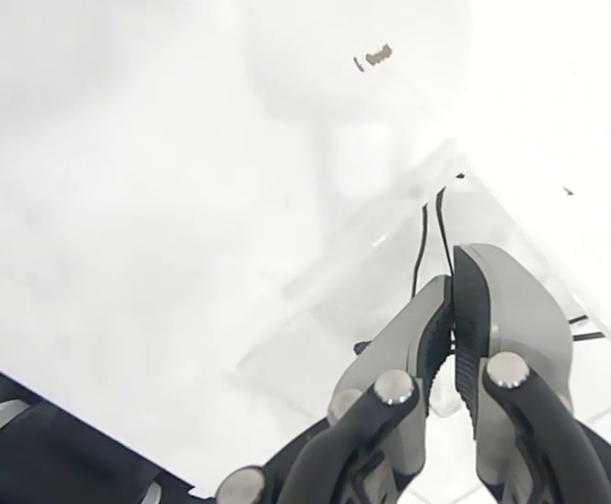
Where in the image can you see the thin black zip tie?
(423, 244)

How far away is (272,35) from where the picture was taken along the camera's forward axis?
0.14 m

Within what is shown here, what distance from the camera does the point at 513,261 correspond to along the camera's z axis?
10.0 cm

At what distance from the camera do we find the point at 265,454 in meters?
0.22

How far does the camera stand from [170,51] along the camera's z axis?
152 millimetres

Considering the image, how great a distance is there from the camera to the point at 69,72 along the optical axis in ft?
0.54

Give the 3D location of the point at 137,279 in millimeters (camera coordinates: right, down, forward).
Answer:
(-59, 11, 193)

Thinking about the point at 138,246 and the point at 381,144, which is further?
the point at 138,246

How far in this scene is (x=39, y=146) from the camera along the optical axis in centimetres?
18.0

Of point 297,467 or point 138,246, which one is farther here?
point 138,246

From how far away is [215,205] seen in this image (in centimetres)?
17.0

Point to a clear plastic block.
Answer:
[602,367]

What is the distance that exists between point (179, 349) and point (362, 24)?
148 mm

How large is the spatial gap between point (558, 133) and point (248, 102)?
0.10 m

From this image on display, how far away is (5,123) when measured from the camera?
180 mm

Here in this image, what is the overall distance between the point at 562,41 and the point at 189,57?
0.376 ft

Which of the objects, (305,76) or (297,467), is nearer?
(297,467)

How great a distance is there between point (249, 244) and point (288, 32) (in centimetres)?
7.4

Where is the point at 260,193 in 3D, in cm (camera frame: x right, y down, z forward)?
(-1.3, -2.0, 16.2)
